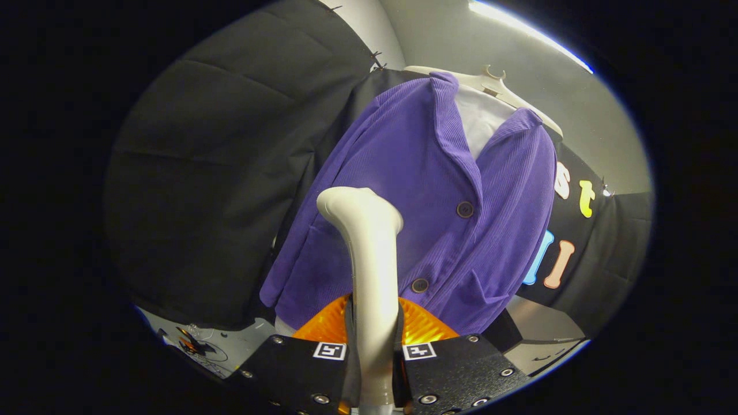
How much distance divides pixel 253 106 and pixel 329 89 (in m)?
0.421

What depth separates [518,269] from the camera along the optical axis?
0.674 ft

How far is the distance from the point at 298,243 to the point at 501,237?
10.99 inches

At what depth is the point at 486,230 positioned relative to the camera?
0.680 feet

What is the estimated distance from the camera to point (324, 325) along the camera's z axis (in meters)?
0.087

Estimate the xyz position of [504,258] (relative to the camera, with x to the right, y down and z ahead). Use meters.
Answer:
(0.176, 0.068, 0.209)

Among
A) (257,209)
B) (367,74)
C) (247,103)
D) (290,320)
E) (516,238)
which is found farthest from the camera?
(367,74)

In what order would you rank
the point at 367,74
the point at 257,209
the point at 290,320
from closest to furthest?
the point at 290,320, the point at 257,209, the point at 367,74

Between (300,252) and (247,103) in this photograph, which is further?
(247,103)

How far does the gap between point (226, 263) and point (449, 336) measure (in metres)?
0.807

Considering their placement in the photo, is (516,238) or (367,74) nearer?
(516,238)

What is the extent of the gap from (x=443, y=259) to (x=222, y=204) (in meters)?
0.709

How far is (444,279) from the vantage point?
20.6cm

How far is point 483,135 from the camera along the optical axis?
23.5cm

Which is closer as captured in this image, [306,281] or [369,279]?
[369,279]

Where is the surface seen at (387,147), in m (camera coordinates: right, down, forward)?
(0.016, -0.106, 0.245)

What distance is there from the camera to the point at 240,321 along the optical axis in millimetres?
652

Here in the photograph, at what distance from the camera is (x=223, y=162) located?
1.546 feet

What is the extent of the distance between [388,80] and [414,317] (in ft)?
4.082

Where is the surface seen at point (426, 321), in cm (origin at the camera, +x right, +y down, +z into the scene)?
(3.0, 7.2, 9.1)

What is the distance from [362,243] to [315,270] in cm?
15.1

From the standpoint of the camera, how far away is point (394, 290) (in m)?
0.117

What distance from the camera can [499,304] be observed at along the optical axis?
20.5 centimetres
